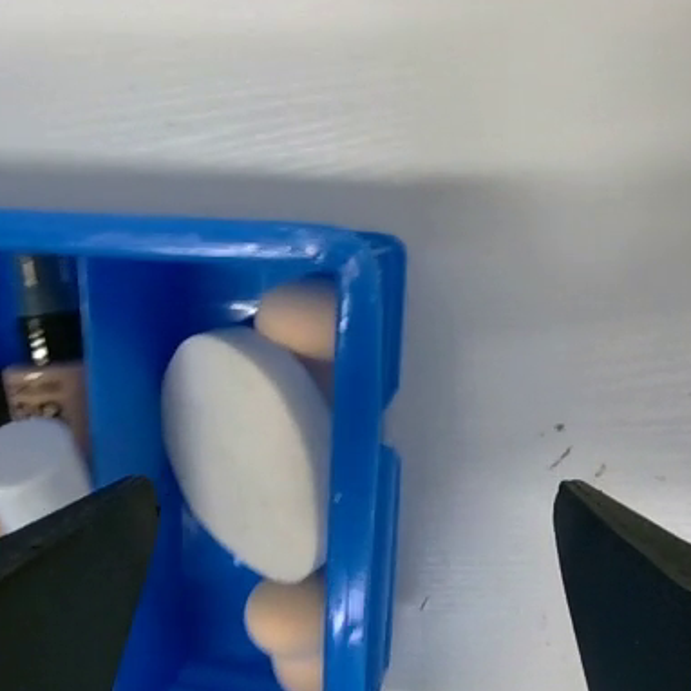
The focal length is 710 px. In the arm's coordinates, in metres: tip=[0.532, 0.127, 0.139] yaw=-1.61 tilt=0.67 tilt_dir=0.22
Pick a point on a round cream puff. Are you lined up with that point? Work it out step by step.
Round cream puff: at (248, 454)
Going straight down, the gripper lands at: (386, 447)
Error right in the image ≈ -0.052 m
Error up in the image ≈ -0.016 m
Image right, in the arm's axes = (cos(yaw), sin(yaw)) = (cos(-1.61), sin(-1.61)) = (-0.039, -0.999)
Image up, in the arm's axes = (-sin(yaw), cos(yaw)) = (0.999, -0.039)
Move = error right × image right + error up × image up = -0.052 × (-0.039, -0.999) + (-0.016) × (0.999, -0.039) = (-0.014, 0.053) m
Goal = tip + move = (0.532, 0.127) + (-0.014, 0.053) = (0.518, 0.180) m
Distance to move = √((-0.014)² + 0.053²) = 0.055 m
Lined up (within 0.02 m)? 0.055 ≥ 0.02, so no
